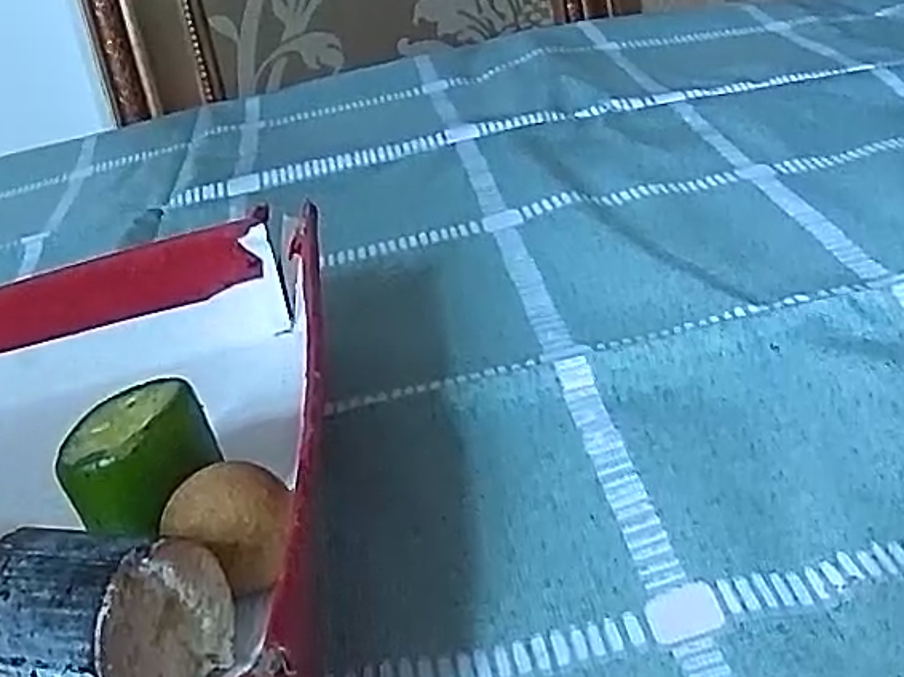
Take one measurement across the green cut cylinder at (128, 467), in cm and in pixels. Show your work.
Real size ≈ 3.2 cm
Endpoints: (69, 501), (210, 422)
Size in pixels = √((210 − 69)² + (501 − 422)²) = 162 px
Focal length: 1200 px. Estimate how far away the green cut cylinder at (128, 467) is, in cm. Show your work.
Distance from the camera = focal length × real size / size in pixels = 1200 × 3.2 / 162 = 23.7 cm
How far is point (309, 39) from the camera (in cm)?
83.8
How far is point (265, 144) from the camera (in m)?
0.518
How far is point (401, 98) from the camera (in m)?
0.531
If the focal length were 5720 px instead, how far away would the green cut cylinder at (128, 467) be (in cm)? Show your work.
Distance from the camera = focal length × real size / size in pixels = 5720 × 3.2 / 162 = 113.0 cm
